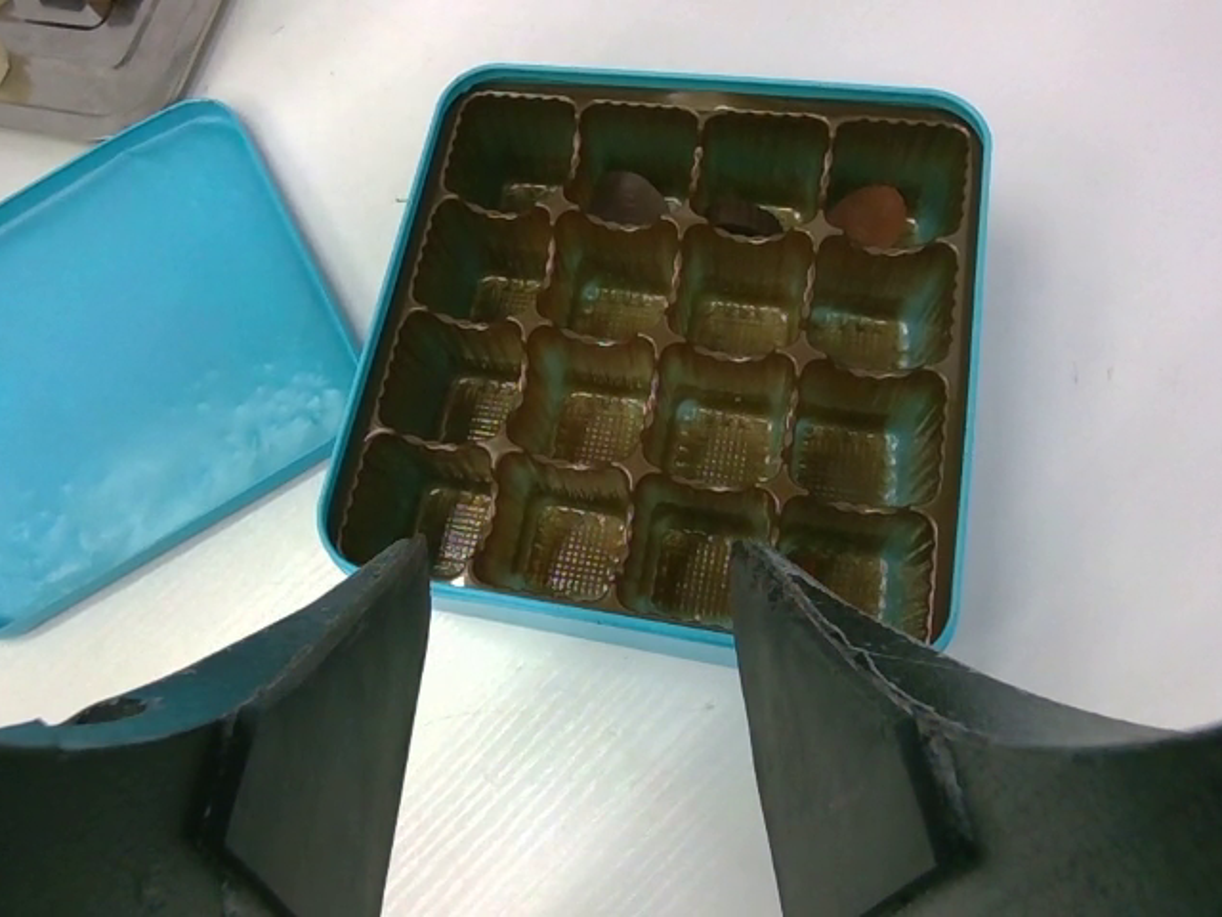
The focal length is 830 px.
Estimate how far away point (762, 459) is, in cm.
28.2
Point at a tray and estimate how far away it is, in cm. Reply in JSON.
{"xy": [665, 390], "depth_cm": 28.0}
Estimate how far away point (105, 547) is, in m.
0.314
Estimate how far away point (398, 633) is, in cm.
12.2
